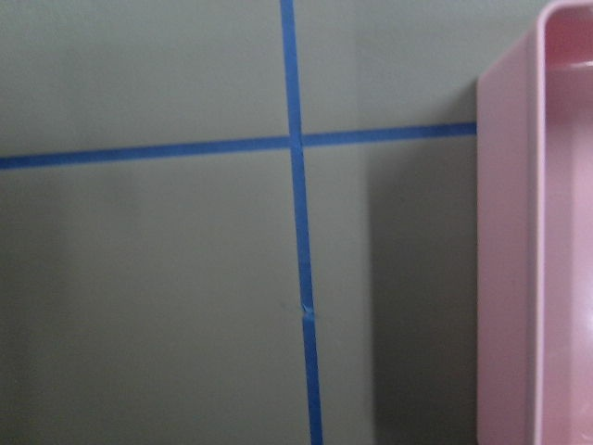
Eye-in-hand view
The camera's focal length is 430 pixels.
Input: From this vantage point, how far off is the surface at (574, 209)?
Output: I'd say 13.7 in.
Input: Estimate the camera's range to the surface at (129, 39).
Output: The camera is 13.7 in from the surface at (129, 39).
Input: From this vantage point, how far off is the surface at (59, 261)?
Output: About 14.4 in.
